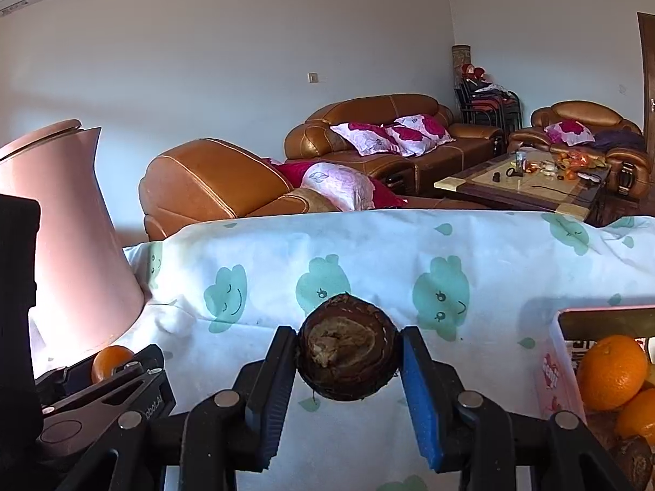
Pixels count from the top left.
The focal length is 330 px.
[request] left or right: which way should the orange near (x=110, y=360) move to be centred horizontally in the shot?
[reply] right
[request] For the orange near (x=110, y=360), the stationary target, which direction must the dark brown round fruit near (x=347, y=354) be moved horizontally in the image?
[reply] left
[request] Is the 6 centimetres finger gap wide enough to fit the dark brown round fruit near (x=347, y=354)? Reply YES or NO.
[reply] YES
[request] quick one: does the pink tin box near (x=552, y=365) move right or left to get to the orange near (x=110, y=360)?
[reply] left
[request] Compared with the dark brown round fruit near (x=347, y=354), is the pink tin box near (x=552, y=365) farther from the camera or closer to it?
[reply] farther
[request] The orange near (x=110, y=360) is the goal; which way does the dark brown round fruit near (x=347, y=354) move relative to the camera: farther or closer?
[reply] farther
